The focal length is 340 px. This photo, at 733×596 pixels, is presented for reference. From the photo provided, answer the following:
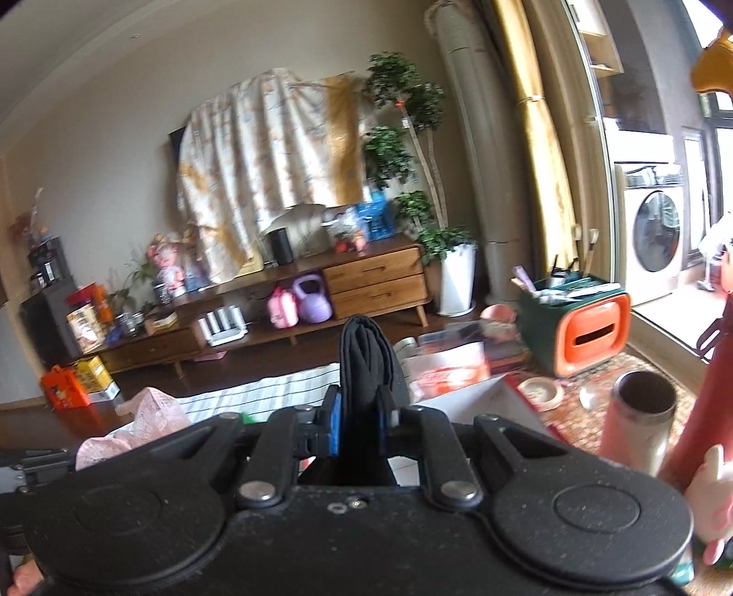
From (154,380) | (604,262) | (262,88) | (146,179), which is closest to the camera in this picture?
(604,262)

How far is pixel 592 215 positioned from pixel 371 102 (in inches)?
49.71

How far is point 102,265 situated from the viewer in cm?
190.7

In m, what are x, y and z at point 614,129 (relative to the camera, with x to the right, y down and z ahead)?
(1.186, -0.849, 1.088)

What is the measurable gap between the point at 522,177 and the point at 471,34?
0.767m

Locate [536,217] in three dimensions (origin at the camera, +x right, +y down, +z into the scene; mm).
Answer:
(823, -438, 1404)

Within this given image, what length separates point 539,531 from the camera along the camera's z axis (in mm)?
45

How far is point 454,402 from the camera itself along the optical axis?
0.400m

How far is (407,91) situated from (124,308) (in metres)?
2.251

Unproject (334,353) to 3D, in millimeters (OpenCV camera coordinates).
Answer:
(-136, 220, 1782)

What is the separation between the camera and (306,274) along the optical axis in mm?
1743

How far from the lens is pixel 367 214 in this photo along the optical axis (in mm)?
1818

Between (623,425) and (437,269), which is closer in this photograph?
(623,425)

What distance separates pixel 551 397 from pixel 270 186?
166.9 centimetres

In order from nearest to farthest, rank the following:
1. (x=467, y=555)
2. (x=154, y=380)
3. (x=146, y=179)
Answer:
1. (x=467, y=555)
2. (x=146, y=179)
3. (x=154, y=380)

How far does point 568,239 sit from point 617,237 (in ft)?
0.930

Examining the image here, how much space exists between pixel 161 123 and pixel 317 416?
7.424ft

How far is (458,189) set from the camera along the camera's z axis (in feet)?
5.589

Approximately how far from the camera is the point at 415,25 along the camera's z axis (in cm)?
142.9

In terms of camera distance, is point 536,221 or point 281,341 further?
point 281,341

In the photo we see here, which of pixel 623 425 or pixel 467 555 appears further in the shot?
pixel 623 425

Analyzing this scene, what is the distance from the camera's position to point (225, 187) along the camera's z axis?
1.679 metres

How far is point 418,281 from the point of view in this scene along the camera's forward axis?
1708 millimetres
